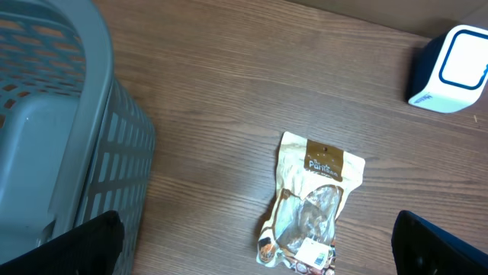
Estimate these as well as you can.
Within the frame, could more equal-width items be lined up side by side to the right of the grey slatted basket @ <78, 137> than to its left? Yes.
The snack bag @ <319, 171> would fall on which page of a book spread, left or right, if the image is printed as-is? Right.
To shove the snack bag @ <319, 171> toward the middle of the image, which side of it do you press on, right or left? Right.
